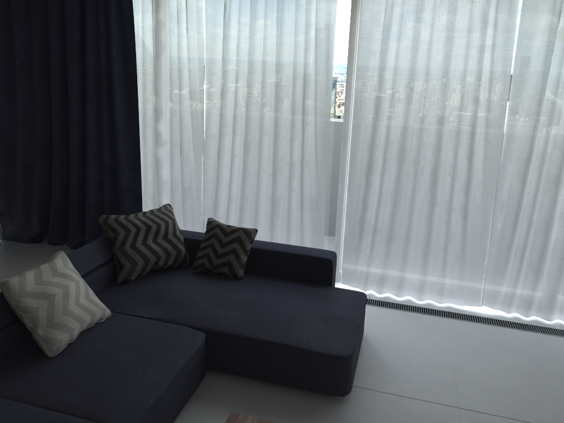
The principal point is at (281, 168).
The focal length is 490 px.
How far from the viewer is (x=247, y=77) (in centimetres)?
402

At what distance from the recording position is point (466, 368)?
10.1ft

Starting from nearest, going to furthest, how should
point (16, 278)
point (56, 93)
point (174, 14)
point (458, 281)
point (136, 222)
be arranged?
point (16, 278) → point (136, 222) → point (458, 281) → point (174, 14) → point (56, 93)

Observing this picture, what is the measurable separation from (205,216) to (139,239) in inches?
40.5

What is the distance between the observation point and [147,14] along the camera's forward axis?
4.21 metres

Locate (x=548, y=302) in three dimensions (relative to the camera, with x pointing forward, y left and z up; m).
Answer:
(3.69, -2.02, -1.02)

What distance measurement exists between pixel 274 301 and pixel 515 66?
236cm

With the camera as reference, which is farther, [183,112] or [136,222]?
[183,112]

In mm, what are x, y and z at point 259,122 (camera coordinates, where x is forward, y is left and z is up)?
(4107, 193, 384)

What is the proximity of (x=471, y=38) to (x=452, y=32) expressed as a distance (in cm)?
15

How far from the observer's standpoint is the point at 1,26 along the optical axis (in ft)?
14.7

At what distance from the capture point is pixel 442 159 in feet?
12.2

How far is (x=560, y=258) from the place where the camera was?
361cm

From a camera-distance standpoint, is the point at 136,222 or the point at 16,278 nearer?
the point at 16,278

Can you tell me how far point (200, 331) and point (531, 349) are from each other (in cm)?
226

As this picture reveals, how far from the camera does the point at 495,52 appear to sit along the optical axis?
3.48 m

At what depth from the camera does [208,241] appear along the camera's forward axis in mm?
3581

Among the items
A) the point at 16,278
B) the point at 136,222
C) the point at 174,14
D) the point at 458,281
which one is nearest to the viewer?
the point at 16,278

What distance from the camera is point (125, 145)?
4.41 metres

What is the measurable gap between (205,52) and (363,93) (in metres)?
1.38

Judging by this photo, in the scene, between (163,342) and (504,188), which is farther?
(504,188)

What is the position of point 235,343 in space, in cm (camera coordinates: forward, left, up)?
(282, 27, -102)

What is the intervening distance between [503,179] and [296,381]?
2111 mm
